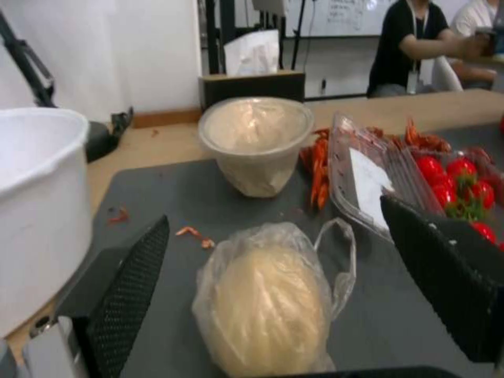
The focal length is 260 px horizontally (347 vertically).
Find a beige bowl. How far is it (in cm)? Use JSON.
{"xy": [255, 142], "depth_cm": 40.0}
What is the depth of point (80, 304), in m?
0.07
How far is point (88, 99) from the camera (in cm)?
58.0
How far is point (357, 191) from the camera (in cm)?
25.6
